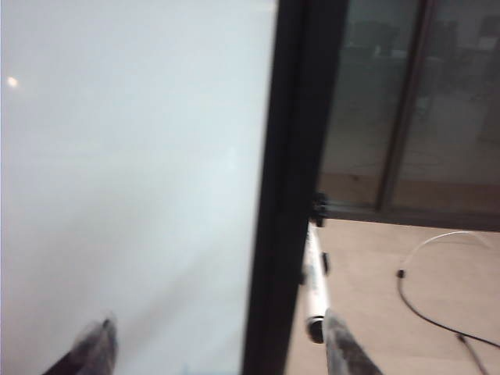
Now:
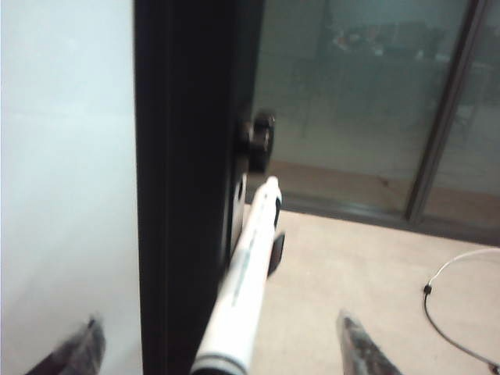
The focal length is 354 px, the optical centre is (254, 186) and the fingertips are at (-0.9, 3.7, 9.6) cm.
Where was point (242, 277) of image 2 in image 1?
[314, 279]
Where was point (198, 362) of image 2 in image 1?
[308, 320]
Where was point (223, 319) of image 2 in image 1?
[314, 301]
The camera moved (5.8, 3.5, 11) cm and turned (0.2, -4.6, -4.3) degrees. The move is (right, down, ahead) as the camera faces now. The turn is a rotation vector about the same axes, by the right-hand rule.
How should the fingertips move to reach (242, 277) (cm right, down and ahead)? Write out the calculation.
In image 1: (314, 279)
Lens distortion: small
With the camera's turn undone = (314, 279) rotated by (-0.2, 4.6, 4.3) degrees = (336, 287)
Disparity in x = 336 - 242 = 94 px
Pixels from centre = 336 - 254 = 82 px
Depth = (focal length * move right - pixels from centre * move ahead) / disparity = (354 * 5.8 - 82 * 11) / 94 = (2053.2 - 902) / 94 = 1151.2 / 94 = 12.2 cm
Right of the camera = (x - centre x) * depth / focal length = (242 - 254) * 12.2 / 354 = -0.4 cm
Down from the camera = (y - centre y) * depth / focal length = (277 - 186) * 12.2 / 354 = 3.1 cm
From the fingertips = (right, down, depth) - fingertips = (-0.4, 3.1, 12.2) - (-0.9, 3.7, 9.6) = (0.5, -0.6, 2.6) cm
Would the fingertips close on that exact spot? no
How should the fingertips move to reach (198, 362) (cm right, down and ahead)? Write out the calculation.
In image 1: (308, 320)
Lens distortion: small
With the camera's turn undone = (308, 320) rotated by (-0.2, 4.6, 4.3) degrees = (327, 328)
Disparity in x = 327 - 198 = 129 px
Pixels from centre = 327 - 254 = 73 px
Depth = (focal length * move right - pixels from centre * move ahead) / disparity = (354 * 5.8 - 73 * 11) / 129 = (2053.2 - 803) / 129 = 1250.2 / 129 = 9.7 cm
Right of the camera = (x - centre x) * depth / focal length = (198 - 254) * 9.7 / 354 = -1.5 cm
Down from the camera = (y - centre y) * depth / focal length = (362 - 186) * 9.7 / 354 = 4.8 cm
From the fingertips = (right, down, depth) - fingertips = (-1.5, 4.8, 9.7) - (-0.9, 3.7, 9.6) = (-0.6, 1.1, 0.1) cm
Would the fingertips close on that exact spot? yes
